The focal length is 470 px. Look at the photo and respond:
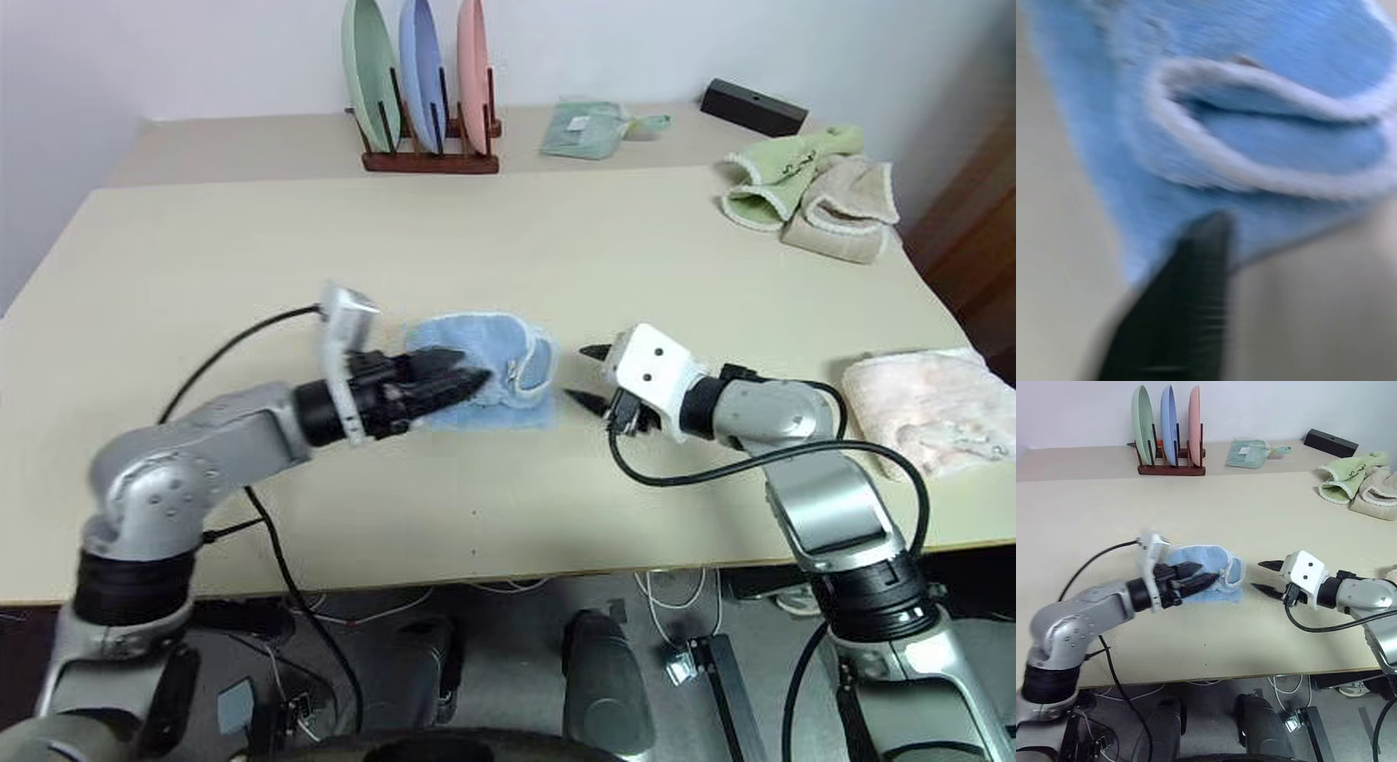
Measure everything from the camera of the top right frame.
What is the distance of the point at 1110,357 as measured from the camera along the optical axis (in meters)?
0.068

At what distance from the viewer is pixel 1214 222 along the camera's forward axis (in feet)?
0.312

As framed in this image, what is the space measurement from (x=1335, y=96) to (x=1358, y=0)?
4.3cm

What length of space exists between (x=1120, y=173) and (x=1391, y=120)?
0.090m

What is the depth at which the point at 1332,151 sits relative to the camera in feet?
0.456

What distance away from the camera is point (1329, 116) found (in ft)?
0.460

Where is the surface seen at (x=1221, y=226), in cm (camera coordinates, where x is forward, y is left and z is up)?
(9.4, -0.3, -0.7)

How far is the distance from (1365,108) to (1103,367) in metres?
0.112

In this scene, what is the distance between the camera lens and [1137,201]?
134 millimetres

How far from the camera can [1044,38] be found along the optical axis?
163 mm

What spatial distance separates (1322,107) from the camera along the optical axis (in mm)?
138

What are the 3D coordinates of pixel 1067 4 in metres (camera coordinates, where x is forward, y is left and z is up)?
(0.163, 0.045, 0.061)

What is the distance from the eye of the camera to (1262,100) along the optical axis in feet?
0.440

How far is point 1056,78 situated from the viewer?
15.8cm

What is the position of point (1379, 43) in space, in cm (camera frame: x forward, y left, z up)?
(15.9, -6.1, 5.2)
